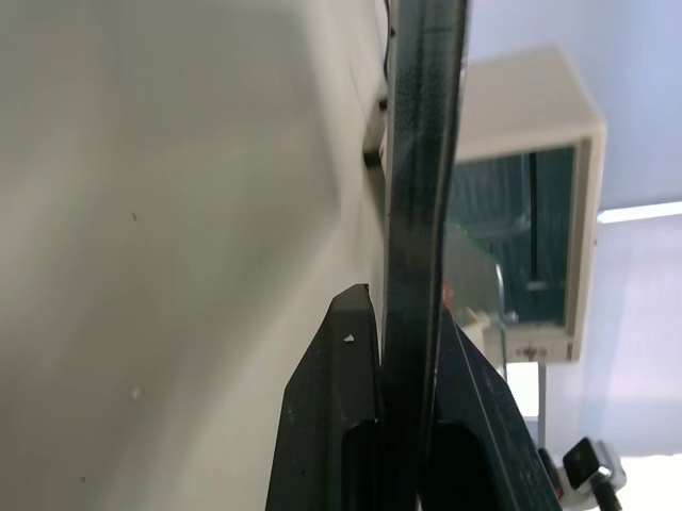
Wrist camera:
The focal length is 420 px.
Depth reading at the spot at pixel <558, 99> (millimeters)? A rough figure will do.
339
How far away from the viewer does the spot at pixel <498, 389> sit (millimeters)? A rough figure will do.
66
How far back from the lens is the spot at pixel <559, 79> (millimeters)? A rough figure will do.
365
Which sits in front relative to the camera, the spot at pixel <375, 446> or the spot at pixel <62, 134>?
spot at pixel <375, 446>
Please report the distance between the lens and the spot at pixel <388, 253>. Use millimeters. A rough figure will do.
56
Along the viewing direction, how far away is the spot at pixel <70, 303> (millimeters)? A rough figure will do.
99
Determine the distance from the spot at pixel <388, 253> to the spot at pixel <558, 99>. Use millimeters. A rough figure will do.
355
